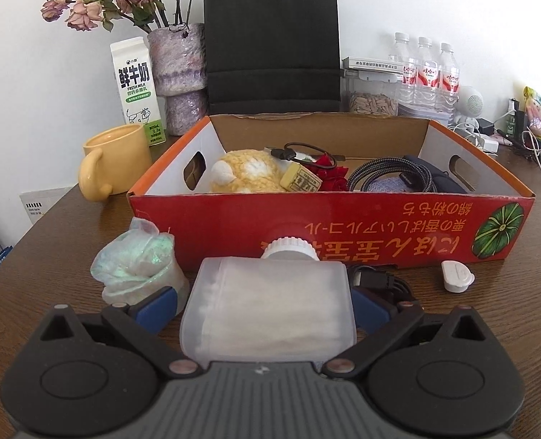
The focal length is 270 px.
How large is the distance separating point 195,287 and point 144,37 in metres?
0.654

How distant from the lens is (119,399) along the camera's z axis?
0.041m

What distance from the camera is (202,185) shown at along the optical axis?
0.278 m

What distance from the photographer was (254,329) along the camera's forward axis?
0.382ft

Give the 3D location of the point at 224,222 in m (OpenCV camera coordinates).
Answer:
(-0.029, 0.002, 0.166)

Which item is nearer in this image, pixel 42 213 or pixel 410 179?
pixel 410 179

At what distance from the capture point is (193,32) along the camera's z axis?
412mm

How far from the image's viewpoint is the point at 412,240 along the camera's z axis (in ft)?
0.562

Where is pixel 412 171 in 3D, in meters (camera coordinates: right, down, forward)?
(0.140, -0.048, 0.237)

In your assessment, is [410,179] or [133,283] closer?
[133,283]

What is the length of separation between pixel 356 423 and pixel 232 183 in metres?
0.184

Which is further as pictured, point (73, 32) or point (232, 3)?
point (73, 32)

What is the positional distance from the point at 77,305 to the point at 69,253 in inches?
3.27

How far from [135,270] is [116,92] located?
661 mm

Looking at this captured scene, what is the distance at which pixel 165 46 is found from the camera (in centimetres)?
40.7

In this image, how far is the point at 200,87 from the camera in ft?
1.554

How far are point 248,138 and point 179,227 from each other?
227 mm

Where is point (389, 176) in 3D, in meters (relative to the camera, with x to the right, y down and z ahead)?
(0.129, -0.047, 0.268)

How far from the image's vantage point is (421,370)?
5.1 centimetres

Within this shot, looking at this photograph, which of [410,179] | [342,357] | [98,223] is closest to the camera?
[342,357]

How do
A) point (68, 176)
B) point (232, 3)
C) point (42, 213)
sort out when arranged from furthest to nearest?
1. point (42, 213)
2. point (68, 176)
3. point (232, 3)

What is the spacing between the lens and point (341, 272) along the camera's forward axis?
0.469ft

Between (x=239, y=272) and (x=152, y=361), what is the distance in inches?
3.41
